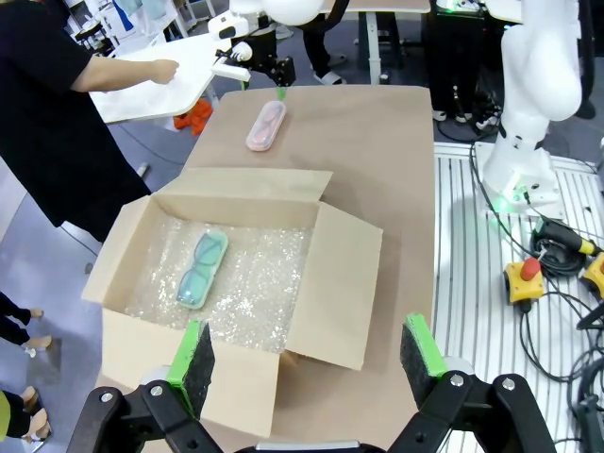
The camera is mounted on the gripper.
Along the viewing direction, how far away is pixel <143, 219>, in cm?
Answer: 64.6 centimetres
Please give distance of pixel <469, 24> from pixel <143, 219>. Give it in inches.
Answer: 66.7 inches
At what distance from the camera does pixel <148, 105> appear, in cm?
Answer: 107.0 centimetres
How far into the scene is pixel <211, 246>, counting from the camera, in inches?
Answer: 25.3 inches
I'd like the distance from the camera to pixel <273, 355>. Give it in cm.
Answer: 44.5 centimetres
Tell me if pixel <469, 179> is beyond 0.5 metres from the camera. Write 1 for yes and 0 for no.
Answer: 1
